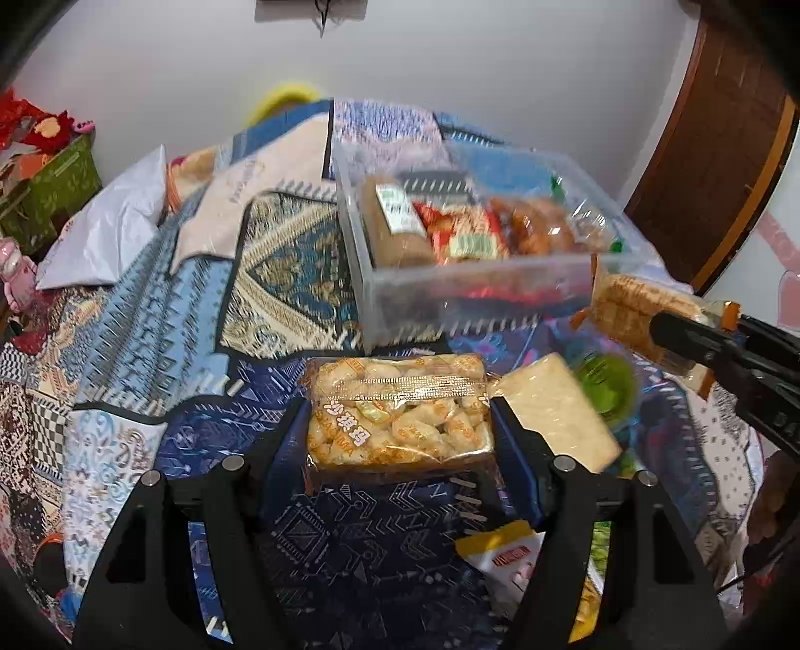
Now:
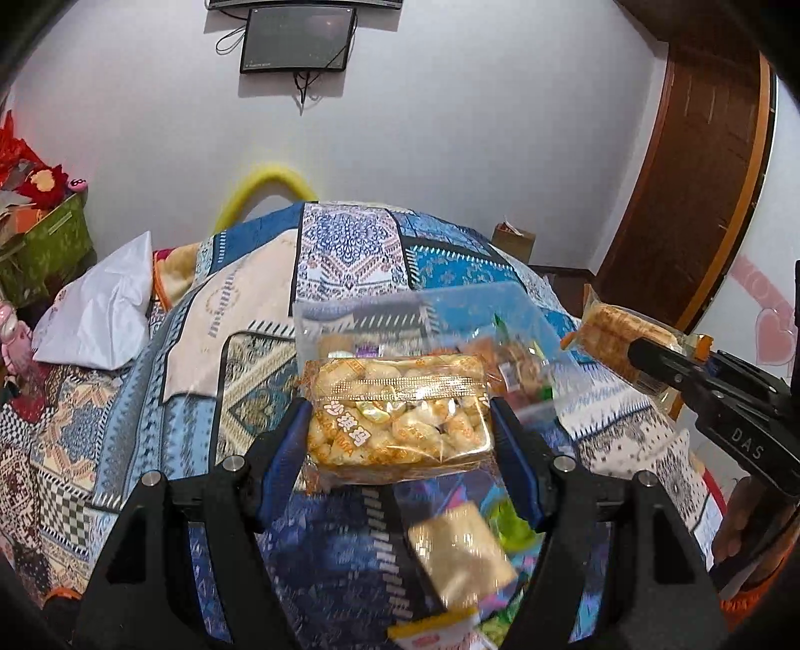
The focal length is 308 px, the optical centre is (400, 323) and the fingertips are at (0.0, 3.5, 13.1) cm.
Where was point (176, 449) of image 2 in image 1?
[179, 319]
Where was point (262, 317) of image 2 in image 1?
[292, 177]
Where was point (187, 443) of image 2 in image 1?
[193, 309]
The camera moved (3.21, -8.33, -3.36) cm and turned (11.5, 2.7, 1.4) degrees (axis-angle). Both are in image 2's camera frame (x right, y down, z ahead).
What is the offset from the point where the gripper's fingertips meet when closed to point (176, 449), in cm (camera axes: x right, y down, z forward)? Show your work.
Same point in image 1: (179, 319)
Lens distortion: too large to triangulate
Depth ≈ 22.2 cm
Right of the camera ≈ -21.9 cm
Down from the camera ≈ 12.4 cm
Offset = (right, down, depth) − fingertips = (-21.9, 12.4, 22.2) − (0.0, 3.5, 13.1) = (-21.9, 8.9, 9.1) cm
Between the fingers? no
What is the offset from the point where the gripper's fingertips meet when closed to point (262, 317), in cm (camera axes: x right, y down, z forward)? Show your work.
Same point in image 1: (292, 177)
Lens distortion: too large to triangulate
Depth ≈ 33.9 cm
Right of the camera ≈ -16.3 cm
Down from the camera ≈ -0.6 cm
Offset = (right, down, depth) − fingertips = (-16.3, -0.6, 33.9) − (0.0, 3.5, 13.1) = (-16.3, -4.1, 20.8) cm
Between the fingers? no
